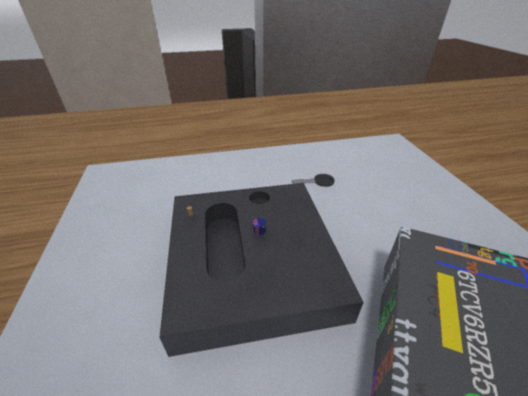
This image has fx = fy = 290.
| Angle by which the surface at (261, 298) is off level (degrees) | 0 |
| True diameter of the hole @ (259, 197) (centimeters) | 2 |
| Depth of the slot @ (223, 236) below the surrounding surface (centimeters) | 2 |
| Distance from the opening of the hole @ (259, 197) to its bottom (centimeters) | 1 |
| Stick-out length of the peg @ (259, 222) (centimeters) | 1 |
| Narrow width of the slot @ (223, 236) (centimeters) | 3 |
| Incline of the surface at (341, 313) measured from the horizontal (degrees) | 90 |
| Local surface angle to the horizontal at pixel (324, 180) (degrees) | 1 |
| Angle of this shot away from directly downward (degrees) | 52 |
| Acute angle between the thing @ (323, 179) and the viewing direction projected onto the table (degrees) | 70 |
